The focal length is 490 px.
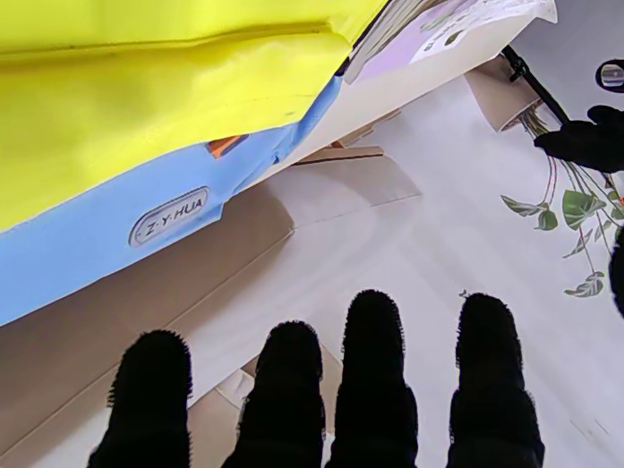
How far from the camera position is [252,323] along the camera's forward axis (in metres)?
0.590

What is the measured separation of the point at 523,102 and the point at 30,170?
991 millimetres

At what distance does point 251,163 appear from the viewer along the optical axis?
0.315 m

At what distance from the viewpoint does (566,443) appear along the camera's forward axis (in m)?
0.638

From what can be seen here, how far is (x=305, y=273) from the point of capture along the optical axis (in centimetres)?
64.6

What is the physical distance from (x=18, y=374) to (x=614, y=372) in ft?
2.602

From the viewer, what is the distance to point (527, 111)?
37.43 inches

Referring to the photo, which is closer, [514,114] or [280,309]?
[280,309]

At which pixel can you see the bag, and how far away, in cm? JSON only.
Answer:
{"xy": [64, 62], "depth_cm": 13.5}

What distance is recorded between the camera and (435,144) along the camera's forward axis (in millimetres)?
870

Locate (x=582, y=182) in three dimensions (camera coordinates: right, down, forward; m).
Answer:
(0.542, -0.101, 0.908)

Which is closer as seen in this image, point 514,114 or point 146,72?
point 146,72

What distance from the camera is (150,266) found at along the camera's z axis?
1.935 feet

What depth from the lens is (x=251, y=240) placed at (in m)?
0.644

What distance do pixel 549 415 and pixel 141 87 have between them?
0.694 m

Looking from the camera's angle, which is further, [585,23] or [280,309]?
[585,23]

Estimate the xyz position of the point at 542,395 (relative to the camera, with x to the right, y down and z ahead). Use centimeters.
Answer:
(32.8, 23.1, 66.5)
